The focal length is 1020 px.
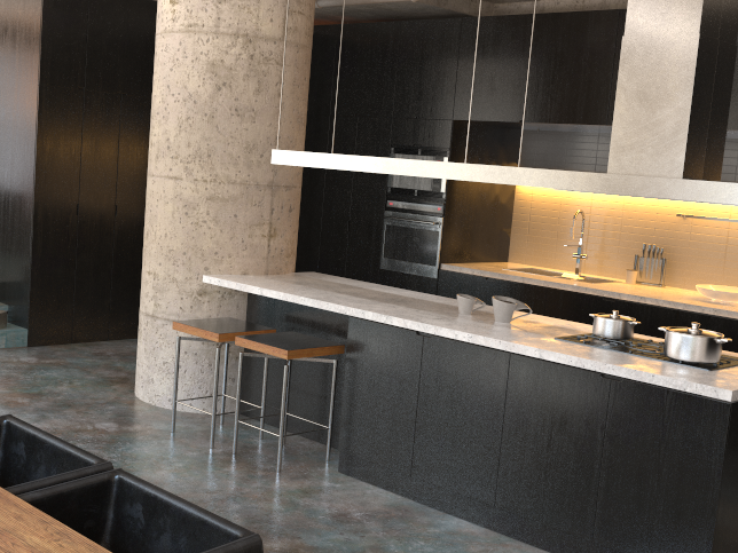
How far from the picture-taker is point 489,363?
5.01 meters

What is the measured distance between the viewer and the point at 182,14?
21.5ft

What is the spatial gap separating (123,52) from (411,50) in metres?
2.50

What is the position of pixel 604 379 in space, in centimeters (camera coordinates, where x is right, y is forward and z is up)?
(105, 459, -46)

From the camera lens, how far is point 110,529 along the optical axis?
3.12 m

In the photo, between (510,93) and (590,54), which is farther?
(510,93)

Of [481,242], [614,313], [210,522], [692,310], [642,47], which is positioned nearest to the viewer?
[210,522]

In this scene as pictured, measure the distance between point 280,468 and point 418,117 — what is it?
163 inches

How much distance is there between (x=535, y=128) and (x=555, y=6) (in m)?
1.11

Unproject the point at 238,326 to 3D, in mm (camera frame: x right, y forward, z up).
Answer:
(-795, 6175, -308)

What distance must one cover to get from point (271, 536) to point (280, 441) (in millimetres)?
996

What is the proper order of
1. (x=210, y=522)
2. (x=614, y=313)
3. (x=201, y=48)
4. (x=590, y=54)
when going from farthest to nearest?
(x=590, y=54), (x=201, y=48), (x=614, y=313), (x=210, y=522)

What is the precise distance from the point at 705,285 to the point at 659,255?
69cm

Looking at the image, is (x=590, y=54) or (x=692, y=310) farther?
(x=590, y=54)

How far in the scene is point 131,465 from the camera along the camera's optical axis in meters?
5.54

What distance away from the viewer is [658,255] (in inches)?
328

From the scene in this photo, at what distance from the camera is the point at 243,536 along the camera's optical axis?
2.71m

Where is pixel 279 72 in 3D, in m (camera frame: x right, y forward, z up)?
(-0.59, 6.67, 1.34)

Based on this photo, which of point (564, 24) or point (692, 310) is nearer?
point (692, 310)

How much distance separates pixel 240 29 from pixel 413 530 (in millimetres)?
3395

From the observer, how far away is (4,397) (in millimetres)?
6713

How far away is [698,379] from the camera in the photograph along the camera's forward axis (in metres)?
4.38

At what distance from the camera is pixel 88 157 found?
8.58 metres
